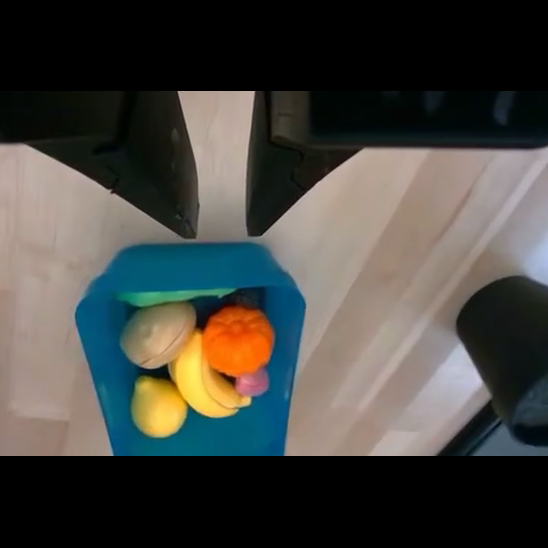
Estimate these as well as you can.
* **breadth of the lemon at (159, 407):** 4.1cm
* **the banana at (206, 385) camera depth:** 27.9cm
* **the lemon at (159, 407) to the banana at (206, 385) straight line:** 3.8cm
